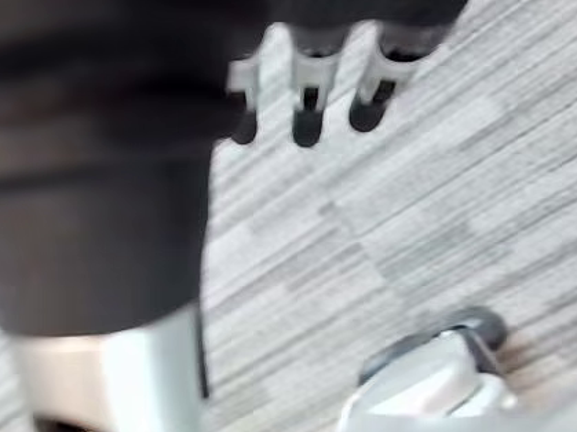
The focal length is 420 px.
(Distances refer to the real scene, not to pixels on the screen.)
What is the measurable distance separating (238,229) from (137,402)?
2.003 ft

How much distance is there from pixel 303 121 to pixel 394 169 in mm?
397

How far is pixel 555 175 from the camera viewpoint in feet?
1.764

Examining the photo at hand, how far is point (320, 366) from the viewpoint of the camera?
1.971 feet

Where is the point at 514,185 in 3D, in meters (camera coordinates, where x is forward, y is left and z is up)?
(0.549, -0.277, 0.037)

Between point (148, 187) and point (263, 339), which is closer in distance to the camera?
point (148, 187)

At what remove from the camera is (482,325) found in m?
0.535

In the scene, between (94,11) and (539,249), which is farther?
(539,249)

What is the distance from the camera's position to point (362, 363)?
1.914 ft

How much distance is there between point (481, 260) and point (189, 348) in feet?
1.826

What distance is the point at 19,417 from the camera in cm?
76.9

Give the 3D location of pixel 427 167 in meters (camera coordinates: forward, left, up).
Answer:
(0.582, -0.184, 0.064)

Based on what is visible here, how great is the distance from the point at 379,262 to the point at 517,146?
22.0cm

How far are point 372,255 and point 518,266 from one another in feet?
0.566

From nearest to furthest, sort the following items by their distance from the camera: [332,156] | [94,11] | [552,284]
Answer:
[94,11] < [552,284] < [332,156]

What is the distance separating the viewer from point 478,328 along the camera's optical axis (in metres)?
0.533

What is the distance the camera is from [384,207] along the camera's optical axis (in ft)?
1.948

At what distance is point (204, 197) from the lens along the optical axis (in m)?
0.061

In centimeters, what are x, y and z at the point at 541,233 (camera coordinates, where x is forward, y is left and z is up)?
(53.5, -30.3, -2.2)

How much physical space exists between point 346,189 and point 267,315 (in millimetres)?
225

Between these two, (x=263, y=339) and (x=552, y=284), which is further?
(x=263, y=339)

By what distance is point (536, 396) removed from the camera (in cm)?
51.9

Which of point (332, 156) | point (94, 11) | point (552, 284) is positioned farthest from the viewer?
point (332, 156)
